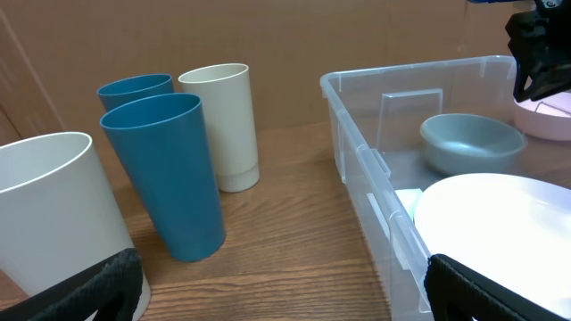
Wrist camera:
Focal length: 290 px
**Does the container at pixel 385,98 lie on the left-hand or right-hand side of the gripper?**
right

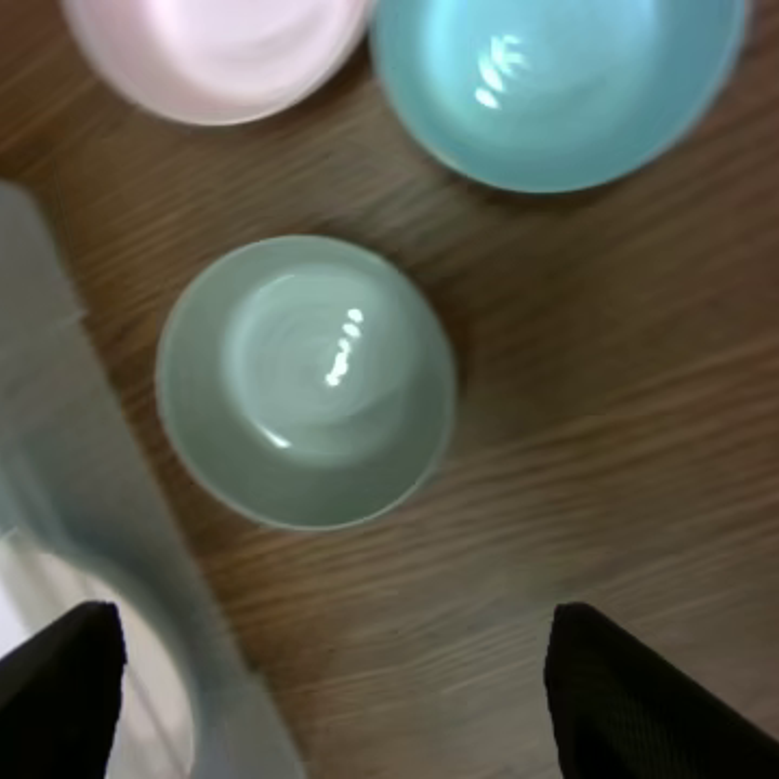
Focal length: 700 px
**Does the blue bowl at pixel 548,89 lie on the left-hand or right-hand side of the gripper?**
right

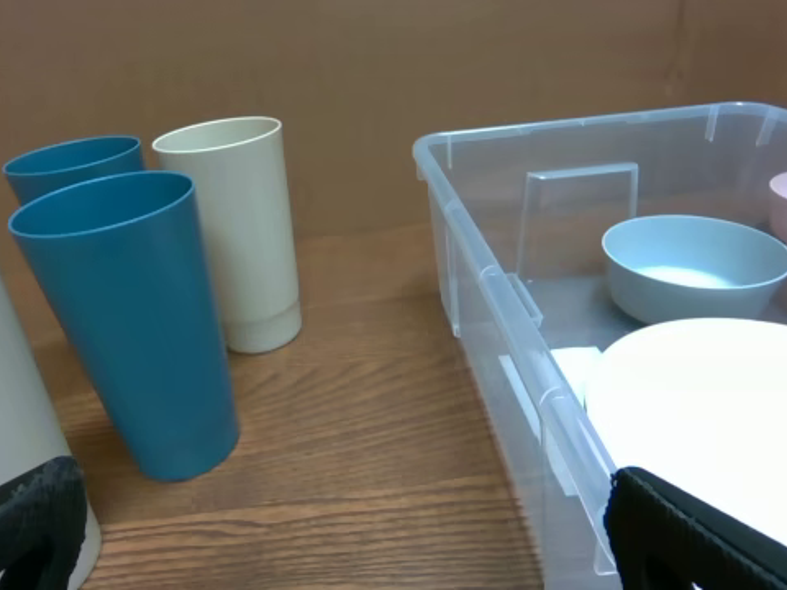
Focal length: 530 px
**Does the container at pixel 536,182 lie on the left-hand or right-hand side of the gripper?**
right

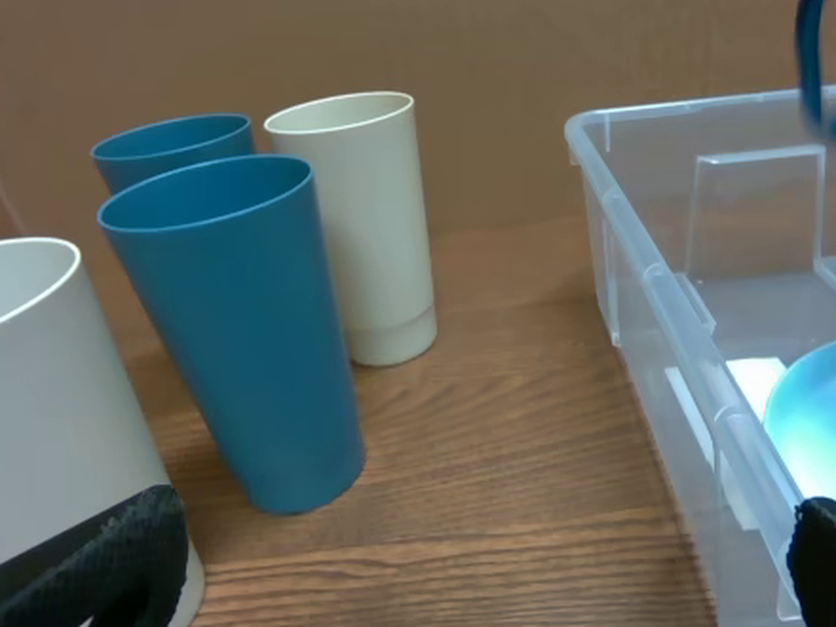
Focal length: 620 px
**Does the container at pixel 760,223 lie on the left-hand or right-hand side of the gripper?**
right

